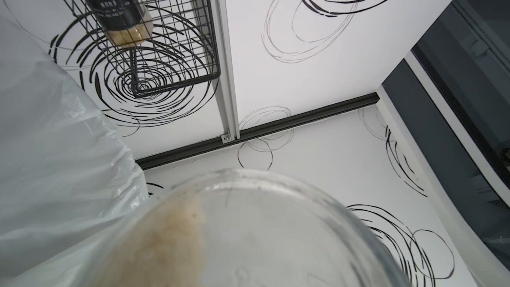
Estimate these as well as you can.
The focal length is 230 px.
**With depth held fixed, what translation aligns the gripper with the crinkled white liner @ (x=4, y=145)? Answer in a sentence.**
Slide 15.1cm to the left and 2.0cm up.

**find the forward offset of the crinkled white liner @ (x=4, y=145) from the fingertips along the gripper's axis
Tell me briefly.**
Approximately 6.7cm.

